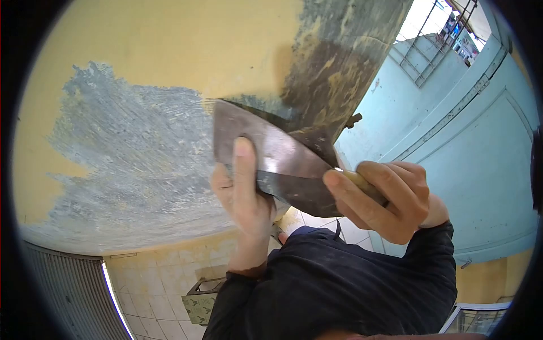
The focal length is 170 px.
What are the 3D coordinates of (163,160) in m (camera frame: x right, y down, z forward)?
(-0.140, -0.013, 0.178)

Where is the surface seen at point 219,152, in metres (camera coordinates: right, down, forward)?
(-0.062, -0.018, 0.173)

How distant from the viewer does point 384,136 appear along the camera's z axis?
1233mm

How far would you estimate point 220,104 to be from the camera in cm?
13.6

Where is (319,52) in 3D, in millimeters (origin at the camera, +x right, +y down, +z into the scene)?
(34, -98, 119)

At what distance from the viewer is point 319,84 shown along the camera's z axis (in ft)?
0.513

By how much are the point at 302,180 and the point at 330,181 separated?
0.038 meters

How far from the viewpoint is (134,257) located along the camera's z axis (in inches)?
47.12

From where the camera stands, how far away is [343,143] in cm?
185.6

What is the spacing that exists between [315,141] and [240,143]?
6.6cm

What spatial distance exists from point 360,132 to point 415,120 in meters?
0.634

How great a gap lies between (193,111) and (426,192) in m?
0.221

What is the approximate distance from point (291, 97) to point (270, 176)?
0.084 m

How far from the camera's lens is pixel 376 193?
142 mm

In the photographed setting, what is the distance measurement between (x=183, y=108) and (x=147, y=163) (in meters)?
0.099

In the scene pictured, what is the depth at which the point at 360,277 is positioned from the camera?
0.736 feet

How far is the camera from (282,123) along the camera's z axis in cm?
20.4

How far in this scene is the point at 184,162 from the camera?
0.201 meters
